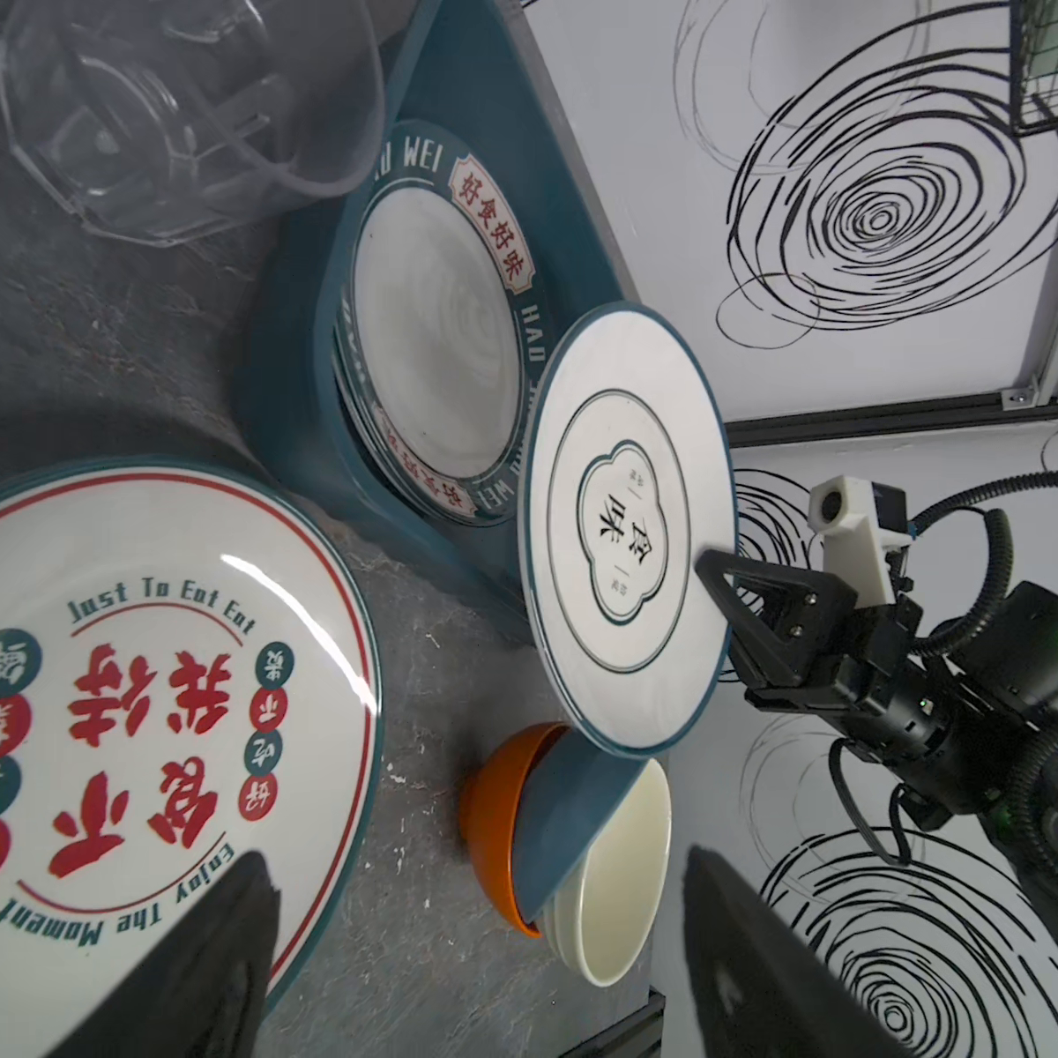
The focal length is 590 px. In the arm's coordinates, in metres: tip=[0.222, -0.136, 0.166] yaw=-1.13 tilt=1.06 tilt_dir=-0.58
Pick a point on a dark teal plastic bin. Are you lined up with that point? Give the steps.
Dark teal plastic bin: at (461, 85)
Where the gripper would land if it went straight down: (35, 722)
Gap right in the picture ≈ 0.173 m
Gap up in the picture ≈ 0.272 m
Picture right, in the arm's axes = (cos(yaw), sin(yaw)) = (cos(-1.13), sin(-1.13)) = (0.427, -0.904)
Picture up, in the arm's axes = (-sin(yaw), cos(yaw)) = (0.904, 0.427)
Move = gap right · picture right + gap up · picture up = 0.173 · (0.427, -0.904) + 0.272 · (0.904, 0.427) = (0.320, -0.040) m
New position = tip + move = (0.222, -0.136) + (0.320, -0.040) = (0.542, -0.176) m
Length of the move = √(0.320² + (-0.040)²) = 0.322 m
Lined up (within 0.02 m)? 0.322 ≥ 0.02, so no
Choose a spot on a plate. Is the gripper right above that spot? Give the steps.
Plate: at (72, 707)
Where the gripper would land if it went straight down: (35, 722)
Gap right in the picture ≈ 0.010 m
Gap up in the picture ≈ 0.002 m
Picture right, in the arm's axes = (cos(yaw), sin(yaw)) = (cos(-1.13), sin(-1.13)) = (0.427, -0.904)
Picture up, in the arm's axes = (-sin(yaw), cos(yaw)) = (0.904, 0.427)
Move = gap right · picture right + gap up · picture up = 0.010 · (0.427, -0.904) + 0.002 · (0.904, 0.427) = (0.006, -0.008) m
New position = tip + move = (0.222, -0.136) + (0.006, -0.008) = (0.228, -0.144) m
Length of the move = √(0.006² + (-0.008)²) = 0.010 m
Lined up (within 0.02 m)? 0.010 < 0.02, so yes
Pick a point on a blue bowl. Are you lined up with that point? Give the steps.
Blue bowl: at (578, 784)
Where the gripper would land if it went straight down: (35, 722)
Gap right in the picture ≈ 0.213 m
Gap up in the picture ≈ -0.069 m
Picture right, in the arm's axes = (cos(yaw), sin(yaw)) = (cos(-1.13), sin(-1.13)) = (0.427, -0.904)
Picture up, in the arm's axes = (-sin(yaw), cos(yaw)) = (0.904, 0.427)
Move = gap right · picture right + gap up · picture up = 0.213 · (0.427, -0.904) + (-0.069) · (0.904, 0.427) = (0.029, -0.222) m
New position = tip + move = (0.222, -0.136) + (0.029, -0.222) = (0.251, -0.358) m
Length of the move = √(0.029² + (-0.222)²) = 0.224 m
Lined up (within 0.02 m)? 0.224 ≥ 0.02, so no
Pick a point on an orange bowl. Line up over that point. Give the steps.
Orange bowl: at (490, 795)
Where the gripper would land if it went straight down: (35, 722)
Gap right in the picture ≈ 0.212 m
Gap up in the picture ≈ -0.086 m
Picture right, in the arm's axes = (cos(yaw), sin(yaw)) = (cos(-1.13), sin(-1.13)) = (0.427, -0.904)
Picture up, in the arm's axes = (-sin(yaw), cos(yaw)) = (0.904, 0.427)
Move = gap right · picture right + gap up · picture up = 0.212 · (0.427, -0.904) + (-0.086) · (0.904, 0.427) = (0.013, -0.228) m
New position = tip + move = (0.222, -0.136) + (0.013, -0.228) = (0.235, -0.364) m
Length of the move = √(0.013² + (-0.228)²) = 0.228 m
Already lined up (within 0.02 m)? 0.228 ≥ 0.02, so no
